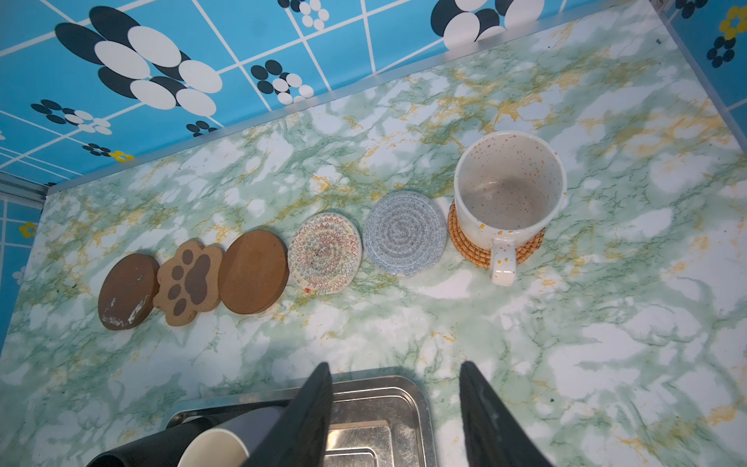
<question>Suppose the speckled mug stays put and the gripper edges right from the camera's view. Does the gap between them shrink?</question>
<answer>Yes.</answer>
<question>In the camera image, with column numbers increasing leftward, does the end brown disc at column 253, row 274 have a smaller or larger column number than the gripper?</question>
<answer>Larger.</answer>
<question>Passing an item from the spot of the end brown disc to the spot of the grey-blue crocheted round, which image direction does it move: right or left?</question>
<answer>Right.</answer>
<question>Measuring the speckled mug's sideways offset from the gripper along the camera's left-to-right axis, is it positive or negative?</question>
<answer>Positive.</answer>
<question>Which is safer from a crop that removes the bottom part of the photo, the end brown disc or the speckled mug?</question>
<answer>The speckled mug.</answer>
<question>With image rows numbered from the top starting at zero, is the row number of the end brown disc smaller than that of the speckled mug?</question>
<answer>No.</answer>
